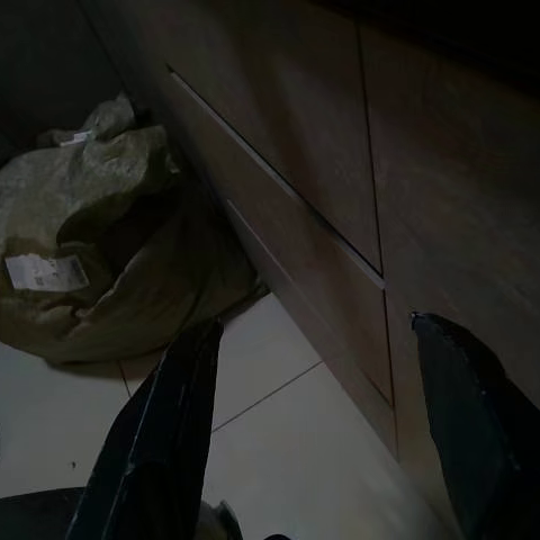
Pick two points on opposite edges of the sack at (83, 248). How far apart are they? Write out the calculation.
Actual size ≈ 45.5 cm
Endpoints: (26, 152), (146, 353)
Size in pixels = √((146 - 26)² + (353 - 152)²) = 234 px
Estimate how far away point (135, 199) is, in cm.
78.1
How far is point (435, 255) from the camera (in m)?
0.229
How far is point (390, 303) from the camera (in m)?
0.329
